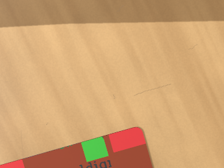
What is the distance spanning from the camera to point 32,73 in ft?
0.440

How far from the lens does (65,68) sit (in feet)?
0.443

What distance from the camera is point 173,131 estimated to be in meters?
0.139

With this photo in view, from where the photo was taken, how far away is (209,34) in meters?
0.139

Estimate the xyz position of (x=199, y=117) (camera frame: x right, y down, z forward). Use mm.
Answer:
(39, 15, 140)

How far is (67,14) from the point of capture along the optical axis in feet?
0.441

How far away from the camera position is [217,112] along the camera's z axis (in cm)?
14.0

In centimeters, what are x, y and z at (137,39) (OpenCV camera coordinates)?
(1.1, -1.9, 13.7)

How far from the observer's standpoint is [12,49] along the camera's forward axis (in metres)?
0.133

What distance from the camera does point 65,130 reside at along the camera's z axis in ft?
0.446

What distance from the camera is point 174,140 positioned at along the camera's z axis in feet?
0.457
